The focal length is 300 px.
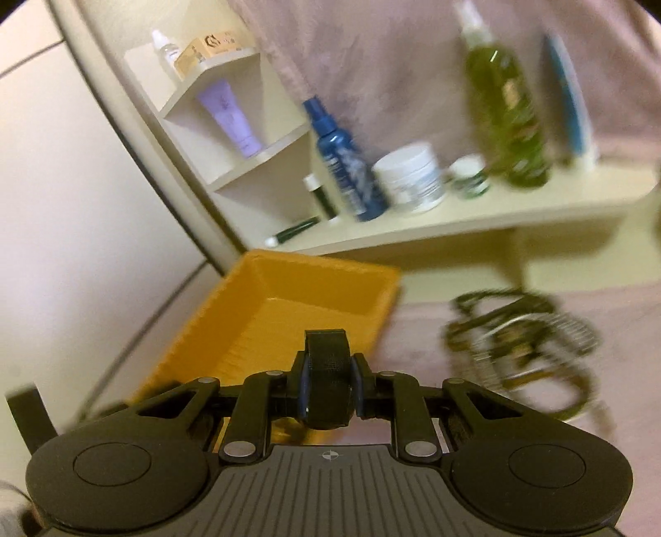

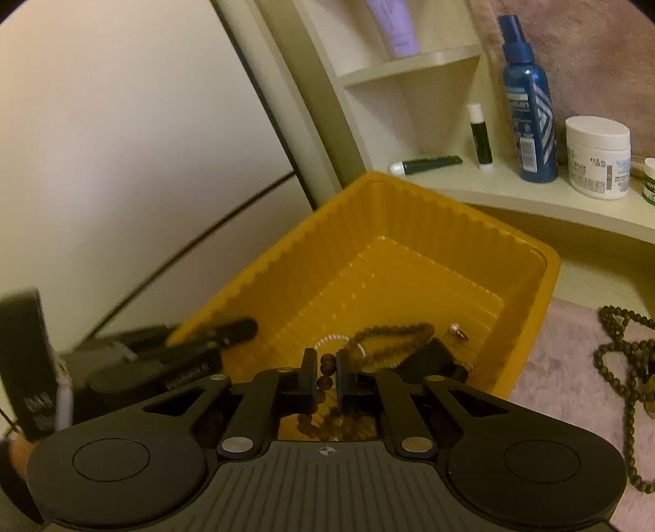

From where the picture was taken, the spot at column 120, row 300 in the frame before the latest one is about 47.4 centimeters away.
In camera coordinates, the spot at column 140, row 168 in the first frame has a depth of 50.5 centimeters.
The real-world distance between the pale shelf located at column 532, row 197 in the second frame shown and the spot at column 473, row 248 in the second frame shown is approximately 7.8 centimeters.
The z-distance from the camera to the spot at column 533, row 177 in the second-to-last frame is 22.6 centimeters.
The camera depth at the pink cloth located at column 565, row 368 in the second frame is 18.6 centimeters.
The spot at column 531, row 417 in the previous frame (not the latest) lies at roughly 6.1 centimeters from the camera.
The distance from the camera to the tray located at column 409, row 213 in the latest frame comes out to 30.1 centimeters.
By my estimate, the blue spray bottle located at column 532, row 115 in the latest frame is 18.3 centimeters from the camera.
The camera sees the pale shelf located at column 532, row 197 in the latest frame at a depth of 21.2 centimeters.
